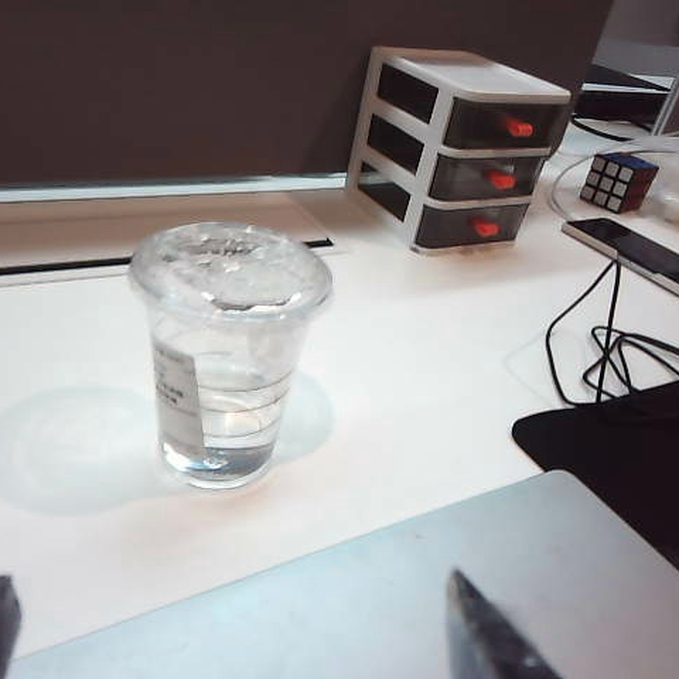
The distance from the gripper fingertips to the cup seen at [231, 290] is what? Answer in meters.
0.200 meters
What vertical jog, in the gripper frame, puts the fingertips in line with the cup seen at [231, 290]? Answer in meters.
0.039 meters down
